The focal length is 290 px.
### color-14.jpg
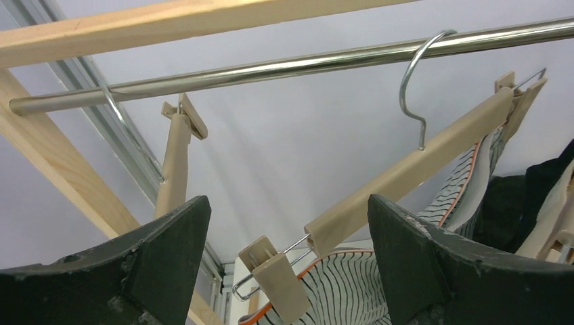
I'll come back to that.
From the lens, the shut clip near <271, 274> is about 16 cm away.
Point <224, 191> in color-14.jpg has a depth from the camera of 57 cm.
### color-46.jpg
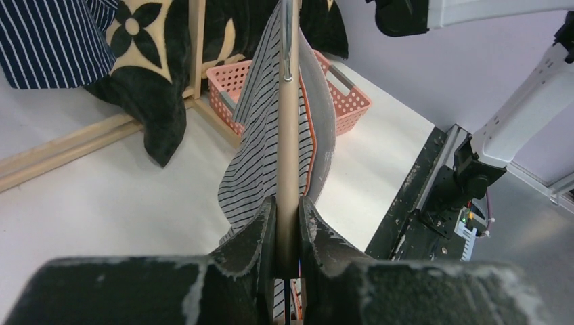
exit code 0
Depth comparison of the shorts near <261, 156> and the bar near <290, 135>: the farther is the shorts.
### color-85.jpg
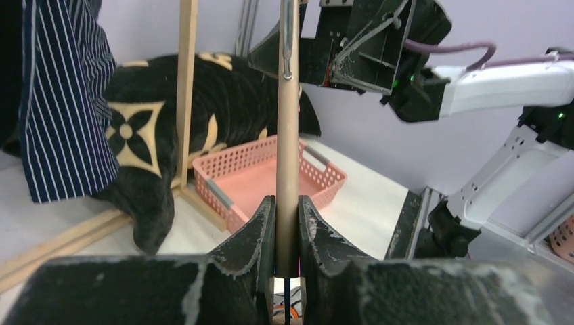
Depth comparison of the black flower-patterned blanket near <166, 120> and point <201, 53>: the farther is point <201, 53>.
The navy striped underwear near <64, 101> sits 25 cm from the camera.
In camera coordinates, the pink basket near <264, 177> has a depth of 73 cm.
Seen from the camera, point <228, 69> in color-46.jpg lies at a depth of 57 cm.
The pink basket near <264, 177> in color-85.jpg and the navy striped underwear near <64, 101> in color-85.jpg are 51 cm apart.
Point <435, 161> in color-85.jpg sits 86 cm from the camera.
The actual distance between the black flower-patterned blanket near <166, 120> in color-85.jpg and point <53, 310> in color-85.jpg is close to 51 cm.
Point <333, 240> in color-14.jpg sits 18 cm from the camera.
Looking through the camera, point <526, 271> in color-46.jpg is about 57 cm away.
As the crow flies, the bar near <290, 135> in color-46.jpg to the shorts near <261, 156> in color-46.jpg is 7 cm.
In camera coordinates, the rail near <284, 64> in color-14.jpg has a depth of 15 cm.
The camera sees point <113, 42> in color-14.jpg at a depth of 14 cm.
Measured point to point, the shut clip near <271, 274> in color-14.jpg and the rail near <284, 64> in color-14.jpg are 11 cm apart.
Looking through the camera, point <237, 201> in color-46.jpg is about 25 cm away.
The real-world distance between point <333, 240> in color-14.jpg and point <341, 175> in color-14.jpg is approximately 38 cm.
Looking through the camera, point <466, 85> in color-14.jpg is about 45 cm away.
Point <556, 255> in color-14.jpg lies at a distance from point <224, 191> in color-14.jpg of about 50 cm.
